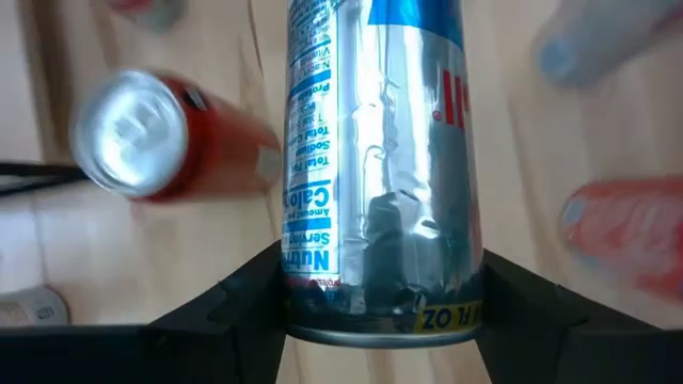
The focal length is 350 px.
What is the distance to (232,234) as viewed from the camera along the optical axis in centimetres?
27.3

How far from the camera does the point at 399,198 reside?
7.5 cm

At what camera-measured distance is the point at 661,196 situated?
6.19 inches

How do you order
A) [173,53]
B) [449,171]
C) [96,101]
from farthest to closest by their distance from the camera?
1. [173,53]
2. [96,101]
3. [449,171]

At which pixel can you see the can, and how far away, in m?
(379, 160), 0.076 m

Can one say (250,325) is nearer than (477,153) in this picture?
Yes

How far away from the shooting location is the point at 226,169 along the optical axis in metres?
0.178

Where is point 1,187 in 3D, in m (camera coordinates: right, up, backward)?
(-0.275, 0.006, -0.274)

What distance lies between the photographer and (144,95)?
0.495ft

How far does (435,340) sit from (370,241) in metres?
0.025

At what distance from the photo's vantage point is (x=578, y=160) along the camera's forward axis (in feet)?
0.786

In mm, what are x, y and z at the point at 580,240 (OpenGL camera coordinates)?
(145, -28, -211)

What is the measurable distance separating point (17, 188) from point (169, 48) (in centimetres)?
17.8

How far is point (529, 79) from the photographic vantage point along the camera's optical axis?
24.3 centimetres

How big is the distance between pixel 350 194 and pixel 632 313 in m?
0.269

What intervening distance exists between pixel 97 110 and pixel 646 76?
1.081 ft

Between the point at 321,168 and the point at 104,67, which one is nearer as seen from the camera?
the point at 321,168

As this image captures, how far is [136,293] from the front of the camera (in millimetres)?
285
